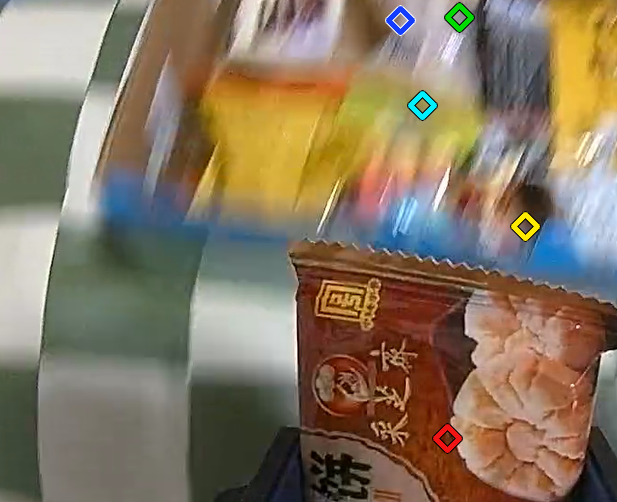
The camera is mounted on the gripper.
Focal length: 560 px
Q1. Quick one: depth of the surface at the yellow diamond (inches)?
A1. 11.7

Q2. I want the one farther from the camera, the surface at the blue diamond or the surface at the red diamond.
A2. surface at the blue diamond

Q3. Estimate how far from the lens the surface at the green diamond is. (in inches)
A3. 13.2

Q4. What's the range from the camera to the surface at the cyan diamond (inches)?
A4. 12.0

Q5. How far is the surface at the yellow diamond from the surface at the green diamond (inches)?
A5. 5.8

